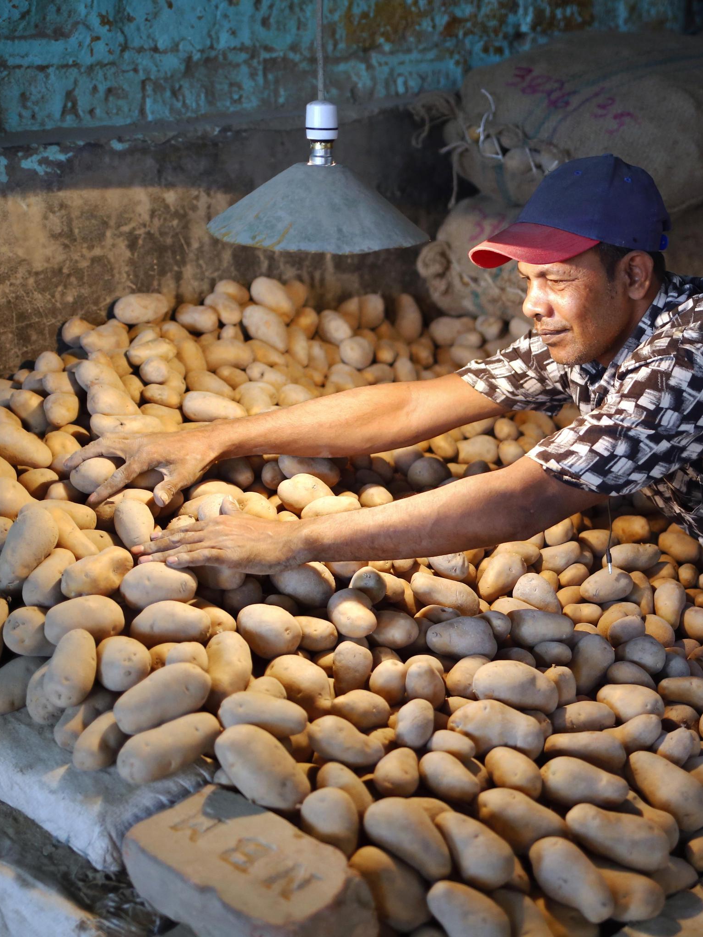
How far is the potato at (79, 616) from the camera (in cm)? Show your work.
Edges: (44, 623), (124, 616)
Actual size ≈ 14.2 cm
Size in the image = √((124 − 44)² + (623 − 616)²) = 80 px
Focal length ≈ 1070 px
Depth = focal length × actual size ÷ size in the image = 1070 × 14.2 ÷ 80 = 189.9 cm
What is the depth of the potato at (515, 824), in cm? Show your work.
Edges: (476, 799), (566, 835)
Actual size ≈ 15.6 cm
Size in the image = √((566 − 476)² + (835 − 799)²) = 97 px
Depth = focal length × actual size ÷ size in the image = 1070 × 15.6 ÷ 97 = 172.1 cm
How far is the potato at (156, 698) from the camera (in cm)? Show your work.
Edges: (114, 714), (210, 676)
Actual size ≈ 17.0 cm
Size in the image = √((210 − 114)² + (714 − 676)²) = 103 px
Depth = focal length × actual size ÷ size in the image = 1070 × 17.0 ÷ 103 = 176.6 cm
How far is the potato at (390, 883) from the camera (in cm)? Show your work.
Edges: (365, 845), (414, 929)
Actual size ≈ 14.3 cm
Size in the image = √((414 − 365)² + (929 − 845)²) = 97 px
Depth = focal length × actual size ÷ size in the image = 1070 × 14.3 ÷ 97 = 157.7 cm
